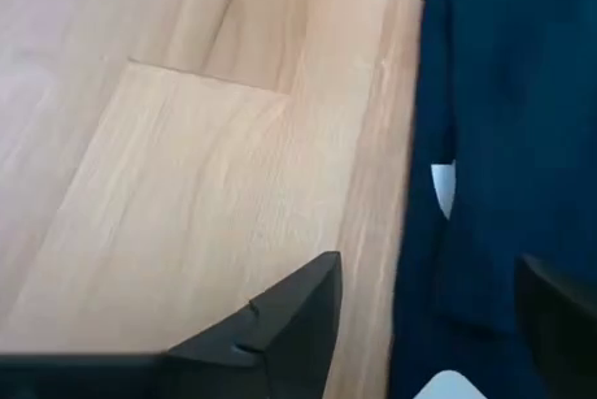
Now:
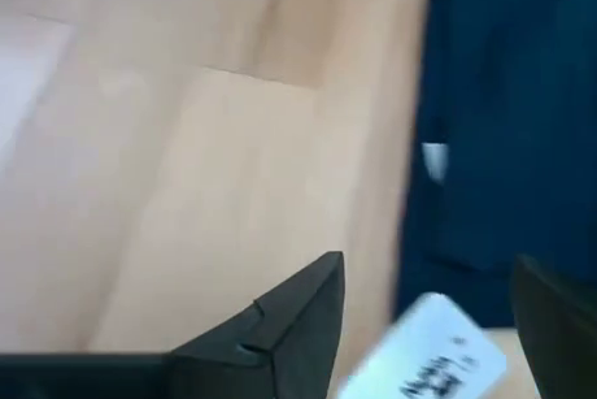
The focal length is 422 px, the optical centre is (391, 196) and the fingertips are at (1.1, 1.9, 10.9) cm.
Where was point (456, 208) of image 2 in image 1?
[466, 245]
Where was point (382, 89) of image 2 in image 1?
[371, 95]
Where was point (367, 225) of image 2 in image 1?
[353, 279]
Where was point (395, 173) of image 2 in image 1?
[390, 204]
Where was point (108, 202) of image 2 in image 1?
out of view
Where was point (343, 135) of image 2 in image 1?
[320, 155]
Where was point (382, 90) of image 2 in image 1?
[371, 97]
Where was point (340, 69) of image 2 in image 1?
[317, 70]
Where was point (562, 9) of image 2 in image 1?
[584, 4]
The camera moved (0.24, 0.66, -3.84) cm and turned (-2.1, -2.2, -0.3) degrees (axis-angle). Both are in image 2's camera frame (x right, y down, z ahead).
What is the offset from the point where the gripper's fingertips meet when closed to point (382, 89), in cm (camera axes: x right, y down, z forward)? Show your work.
Match in image 1: (371, 95)
Lens distortion: small
Without the rotation = (371, 95) rotated by (2.1, 2.2, 0.3) degrees = (388, 79)
Parallax in y = 79 − 89 = -10 px
Pixels from centre = 79 − 196 = -117 px
Depth = (focal length × move down − pixels from centre × move ahead) ÷ parallax = (422 × 0.66 − (-117) × (-3.84)) ÷ (-10) = (278.52 − 449.28) ÷ (-10) = -170.76 ÷ (-10) = 17.1 cm
Right of the camera = (x − centre x) × depth ÷ focal length = (382 − 391) × 17.1 ÷ 422 = -0.4 cm
Down from the camera = (y − centre y) × depth ÷ focal length = (89 − 196) × 17.1 ÷ 422 = -4.3 cm
Offset = (right, down, depth) − fingertips = (-0.4, -4.3, 17.1) − (1.1, 1.9, 10.9) = (-1.5, -6.2, 6.2) cm
Is that point where the fingertips would close? no
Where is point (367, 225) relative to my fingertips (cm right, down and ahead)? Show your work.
Match in image 1: (353, 279)
Lens distortion: small
Without the rotation = (353, 279) rotated by (2.1, 2.2, 0.3) degrees = (369, 263)
Parallax in y = 263 − 225 = 38 px
Pixels from centre = 263 − 196 = 67 px
Depth = (focal length × move down − pixels from centre × move ahead) ÷ parallax = (422 × 0.66 − 67 × (-3.84)) ÷ 38 = (278.52 − (-257.28)) ÷ 38 = 535.8 ÷ 38 = 14.1 cm
Right of the camera = (x − centre x) × depth ÷ focal length = (367 − 391) × 14.1 ÷ 422 = -0.8 cm
Down from the camera = (y − centre y) × depth ÷ focal length = (225 − 196) × 14.1 ÷ 422 = 1.0 cm
Offset = (right, down, depth) − fingertips = (-0.8, 1.0, 14.1) − (1.1, 1.9, 10.9) = (-1.9, -0.9, 3.2) cm
Is that point where the fingertips would close? no
